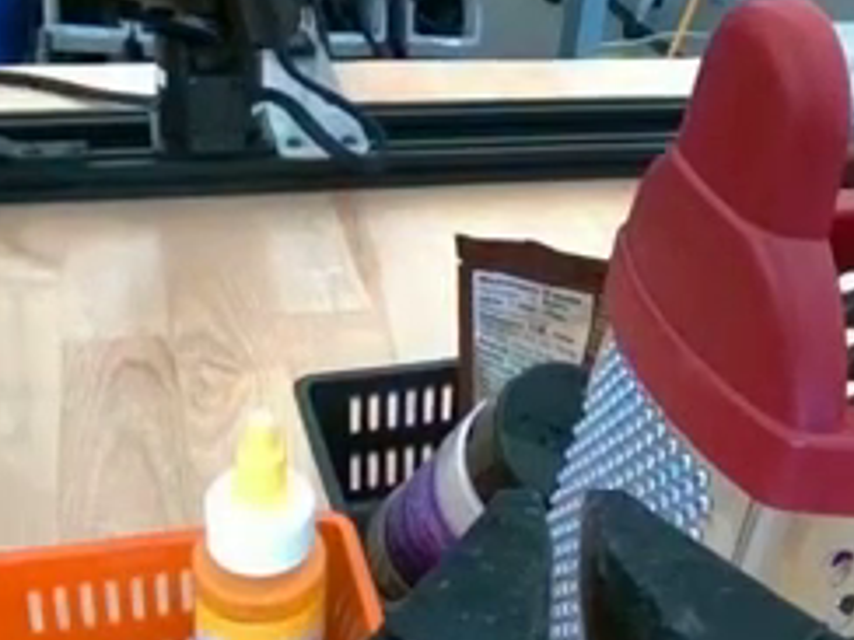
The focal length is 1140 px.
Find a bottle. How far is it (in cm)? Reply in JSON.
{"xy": [257, 561], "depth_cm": 27.9}
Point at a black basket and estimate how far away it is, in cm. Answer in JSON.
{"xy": [383, 407], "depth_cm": 40.7}
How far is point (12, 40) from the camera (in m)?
1.964
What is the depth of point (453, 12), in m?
2.313
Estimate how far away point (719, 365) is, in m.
0.186
